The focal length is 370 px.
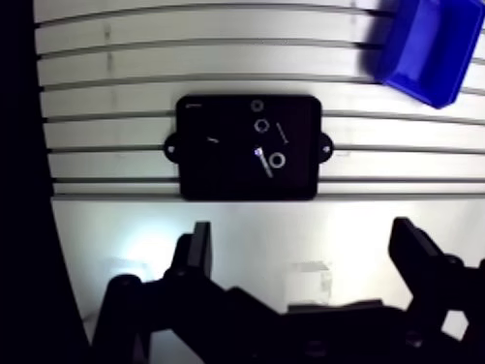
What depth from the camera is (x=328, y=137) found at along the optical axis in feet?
1.71

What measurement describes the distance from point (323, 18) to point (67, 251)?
0.55m

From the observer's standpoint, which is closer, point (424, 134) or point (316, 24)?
point (316, 24)

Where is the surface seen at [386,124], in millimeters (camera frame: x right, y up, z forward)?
(214, 86, 519)

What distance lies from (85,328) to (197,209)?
1.153 feet

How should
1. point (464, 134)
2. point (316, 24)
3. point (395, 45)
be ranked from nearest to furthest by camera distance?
point (395, 45)
point (316, 24)
point (464, 134)

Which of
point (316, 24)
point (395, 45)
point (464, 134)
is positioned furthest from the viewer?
point (464, 134)

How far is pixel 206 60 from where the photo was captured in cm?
48.9

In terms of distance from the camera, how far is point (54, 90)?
501 mm

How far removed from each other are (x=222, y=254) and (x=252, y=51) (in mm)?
314

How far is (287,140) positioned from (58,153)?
0.35 metres

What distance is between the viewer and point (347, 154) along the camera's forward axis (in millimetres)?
535

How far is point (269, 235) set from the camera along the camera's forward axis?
1.871 ft

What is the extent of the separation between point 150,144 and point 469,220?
54.8cm

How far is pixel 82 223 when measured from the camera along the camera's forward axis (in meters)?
0.56

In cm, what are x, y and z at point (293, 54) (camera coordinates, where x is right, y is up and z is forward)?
(7.1, 17.6, 48.6)

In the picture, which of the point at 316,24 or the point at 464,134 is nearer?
the point at 316,24

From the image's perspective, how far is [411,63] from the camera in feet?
1.59

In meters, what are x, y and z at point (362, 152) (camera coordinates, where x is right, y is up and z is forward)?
(0.179, 0.044, 0.534)

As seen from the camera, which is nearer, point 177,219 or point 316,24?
point 316,24

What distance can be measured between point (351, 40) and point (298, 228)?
0.29m

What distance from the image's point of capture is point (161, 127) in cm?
52.2

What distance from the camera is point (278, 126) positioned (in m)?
0.52
